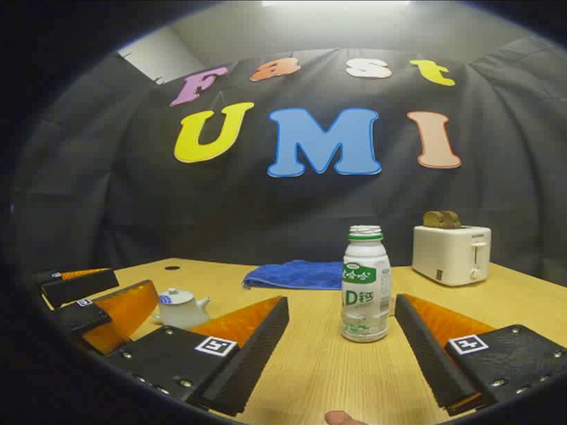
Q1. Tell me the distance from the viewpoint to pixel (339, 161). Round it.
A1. 24 in

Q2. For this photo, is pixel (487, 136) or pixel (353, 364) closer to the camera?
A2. pixel (353, 364)

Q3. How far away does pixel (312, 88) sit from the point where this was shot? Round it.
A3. 25 in

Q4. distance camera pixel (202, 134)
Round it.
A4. 29 in

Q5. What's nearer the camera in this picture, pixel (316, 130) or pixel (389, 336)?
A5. pixel (389, 336)

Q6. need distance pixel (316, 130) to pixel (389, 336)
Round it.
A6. 26 in

